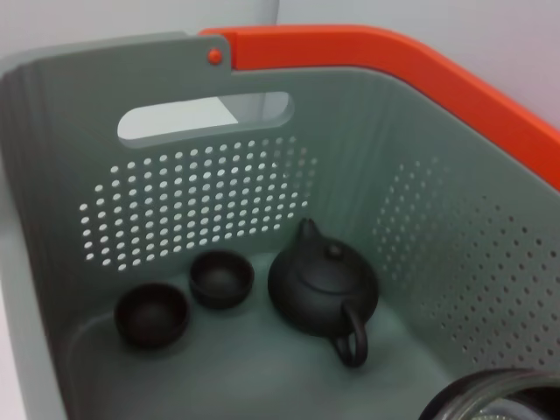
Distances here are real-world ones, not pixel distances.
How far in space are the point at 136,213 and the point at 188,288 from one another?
0.082 m

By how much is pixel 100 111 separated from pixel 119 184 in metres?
0.054

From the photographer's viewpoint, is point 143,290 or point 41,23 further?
point 41,23

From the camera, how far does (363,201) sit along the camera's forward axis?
415mm

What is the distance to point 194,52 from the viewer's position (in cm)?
29.8

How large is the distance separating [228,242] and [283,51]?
157 mm

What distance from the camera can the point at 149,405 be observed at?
0.342 meters

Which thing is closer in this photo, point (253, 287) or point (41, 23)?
point (253, 287)

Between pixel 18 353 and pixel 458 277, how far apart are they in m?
0.272

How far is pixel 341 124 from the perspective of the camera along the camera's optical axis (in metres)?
0.377

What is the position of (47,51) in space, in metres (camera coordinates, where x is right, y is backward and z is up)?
(-0.114, -0.258, 0.078)

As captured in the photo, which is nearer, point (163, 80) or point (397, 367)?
point (163, 80)

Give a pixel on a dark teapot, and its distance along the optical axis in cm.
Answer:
(324, 287), 37.1 cm

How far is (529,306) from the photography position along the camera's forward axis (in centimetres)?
31.8

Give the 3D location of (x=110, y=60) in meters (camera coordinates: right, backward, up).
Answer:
(-0.089, -0.272, 0.078)

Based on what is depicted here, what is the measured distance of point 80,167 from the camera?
0.300 meters

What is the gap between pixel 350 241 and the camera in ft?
1.449

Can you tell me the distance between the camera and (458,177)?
0.335 metres
